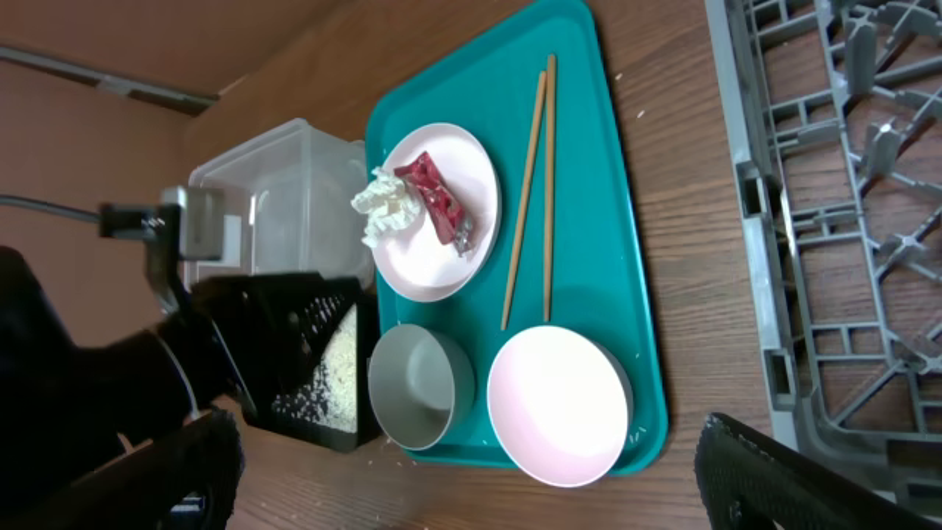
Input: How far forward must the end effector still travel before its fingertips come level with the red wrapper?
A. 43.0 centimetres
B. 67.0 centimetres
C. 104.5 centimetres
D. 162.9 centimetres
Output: A
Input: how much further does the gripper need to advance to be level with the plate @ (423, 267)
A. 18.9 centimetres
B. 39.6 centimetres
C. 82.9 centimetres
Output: B
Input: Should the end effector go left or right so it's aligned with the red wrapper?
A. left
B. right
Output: A
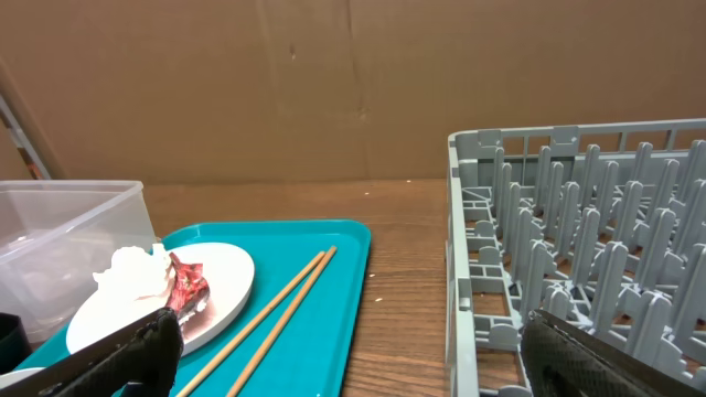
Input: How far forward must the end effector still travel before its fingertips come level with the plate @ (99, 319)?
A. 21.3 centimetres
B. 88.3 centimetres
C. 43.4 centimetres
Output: A
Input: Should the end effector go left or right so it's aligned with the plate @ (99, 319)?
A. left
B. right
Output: A
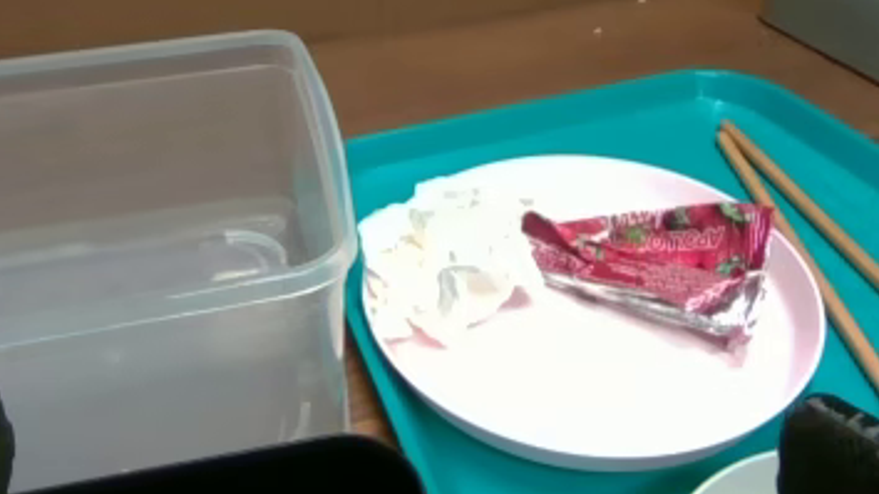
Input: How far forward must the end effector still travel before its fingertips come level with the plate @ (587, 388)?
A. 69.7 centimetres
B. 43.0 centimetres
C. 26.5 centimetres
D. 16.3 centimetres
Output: D
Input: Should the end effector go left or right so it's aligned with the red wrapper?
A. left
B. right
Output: B
